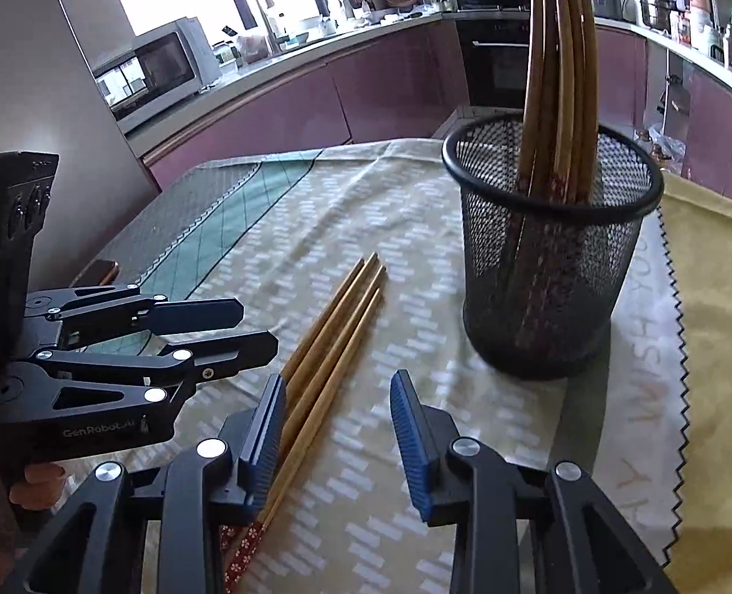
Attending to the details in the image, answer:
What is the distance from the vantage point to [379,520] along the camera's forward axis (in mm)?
125

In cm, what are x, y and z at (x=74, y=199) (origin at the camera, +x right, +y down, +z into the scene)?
(-47.7, -16.4, 41.3)

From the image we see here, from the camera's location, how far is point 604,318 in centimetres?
12.9

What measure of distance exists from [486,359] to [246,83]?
904 millimetres

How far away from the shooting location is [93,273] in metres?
0.33

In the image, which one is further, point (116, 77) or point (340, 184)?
point (116, 77)

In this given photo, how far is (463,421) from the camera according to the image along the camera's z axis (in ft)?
0.49

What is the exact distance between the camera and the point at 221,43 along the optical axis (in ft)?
3.79

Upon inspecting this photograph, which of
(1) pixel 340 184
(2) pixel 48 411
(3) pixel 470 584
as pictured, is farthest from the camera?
(1) pixel 340 184

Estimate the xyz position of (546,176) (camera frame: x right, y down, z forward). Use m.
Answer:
(0.081, -0.053, 0.134)

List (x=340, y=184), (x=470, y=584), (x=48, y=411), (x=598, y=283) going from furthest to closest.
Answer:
(x=340, y=184) > (x=598, y=283) > (x=48, y=411) > (x=470, y=584)

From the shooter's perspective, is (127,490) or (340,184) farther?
(340,184)

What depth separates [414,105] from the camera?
1632 mm

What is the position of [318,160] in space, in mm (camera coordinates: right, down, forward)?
(-50, -152, 365)

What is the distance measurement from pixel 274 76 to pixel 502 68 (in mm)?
1748

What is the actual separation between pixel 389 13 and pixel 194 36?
51.71 inches

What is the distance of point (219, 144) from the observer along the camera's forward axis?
733 millimetres

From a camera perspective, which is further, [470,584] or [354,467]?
[354,467]

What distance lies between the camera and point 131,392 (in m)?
0.09

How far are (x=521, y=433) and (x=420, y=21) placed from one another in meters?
2.07

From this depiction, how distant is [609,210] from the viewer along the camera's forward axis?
0.266 feet

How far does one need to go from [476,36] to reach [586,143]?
91.63 inches

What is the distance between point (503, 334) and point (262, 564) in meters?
0.15
